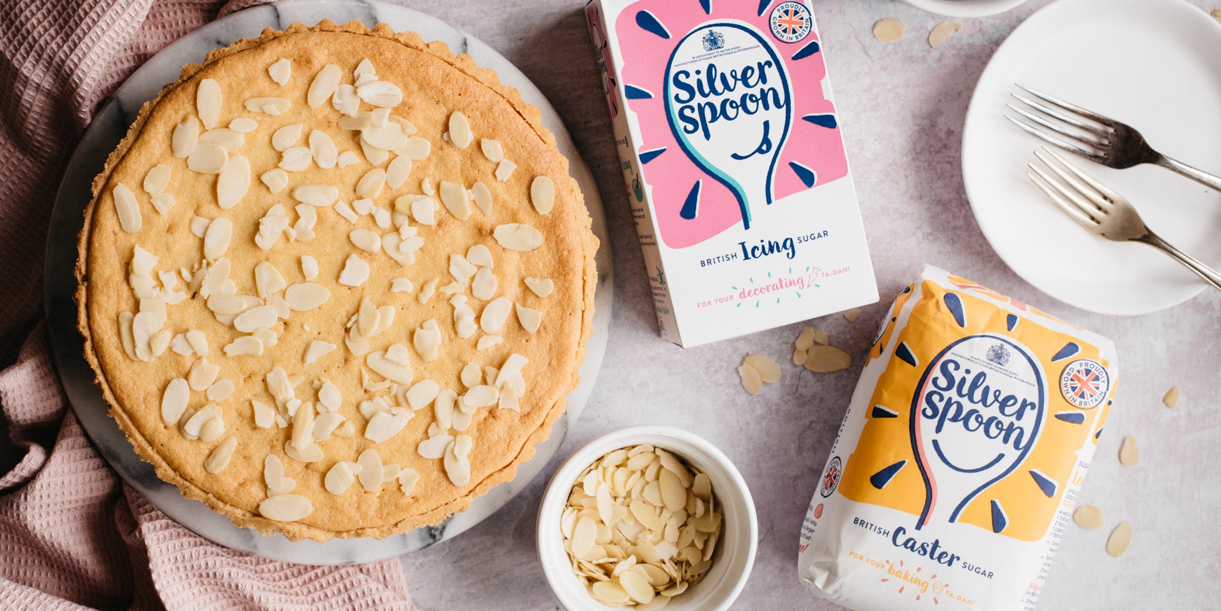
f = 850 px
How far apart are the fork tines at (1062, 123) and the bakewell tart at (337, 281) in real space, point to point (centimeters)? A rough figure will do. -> roughly 36 cm
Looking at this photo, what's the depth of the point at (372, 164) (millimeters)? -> About 352 mm.
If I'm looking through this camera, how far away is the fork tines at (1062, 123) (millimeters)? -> Close to 428 mm.
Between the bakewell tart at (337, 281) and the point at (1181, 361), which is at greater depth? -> The point at (1181, 361) is more distant.
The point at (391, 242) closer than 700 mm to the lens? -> Yes.
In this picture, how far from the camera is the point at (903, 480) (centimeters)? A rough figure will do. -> 39 cm from the camera.
